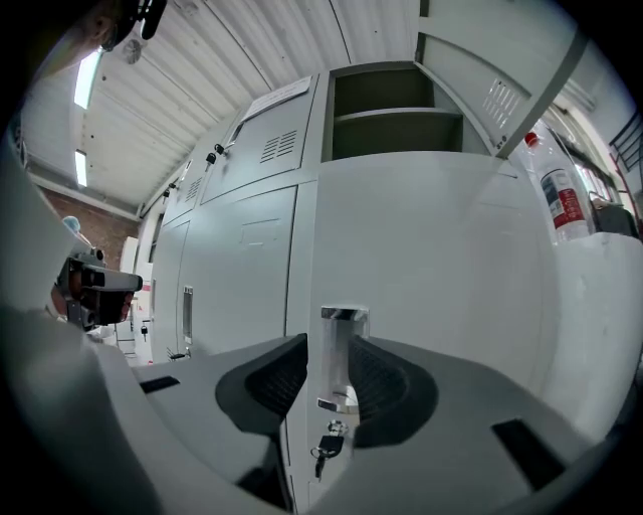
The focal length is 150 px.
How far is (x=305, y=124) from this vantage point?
0.213m

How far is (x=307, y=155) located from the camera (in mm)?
192

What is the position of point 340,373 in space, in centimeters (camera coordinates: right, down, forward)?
(1.5, 11.1, 13.0)

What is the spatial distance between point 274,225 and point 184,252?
0.255m

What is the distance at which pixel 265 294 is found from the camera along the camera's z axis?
0.169 meters

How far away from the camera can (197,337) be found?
0.201 meters

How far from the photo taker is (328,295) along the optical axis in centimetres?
14.5

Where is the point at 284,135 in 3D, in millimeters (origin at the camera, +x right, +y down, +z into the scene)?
(-73, -226, 223)

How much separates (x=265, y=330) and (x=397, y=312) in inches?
5.57

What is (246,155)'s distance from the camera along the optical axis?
0.249m

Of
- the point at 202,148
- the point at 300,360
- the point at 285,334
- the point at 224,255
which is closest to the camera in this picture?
the point at 300,360

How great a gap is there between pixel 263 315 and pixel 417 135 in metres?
0.478

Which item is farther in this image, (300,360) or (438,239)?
(438,239)

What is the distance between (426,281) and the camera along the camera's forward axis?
119mm

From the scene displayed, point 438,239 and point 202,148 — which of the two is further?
point 202,148

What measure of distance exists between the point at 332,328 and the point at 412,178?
17.6 cm

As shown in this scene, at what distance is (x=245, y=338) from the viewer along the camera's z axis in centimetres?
16.8
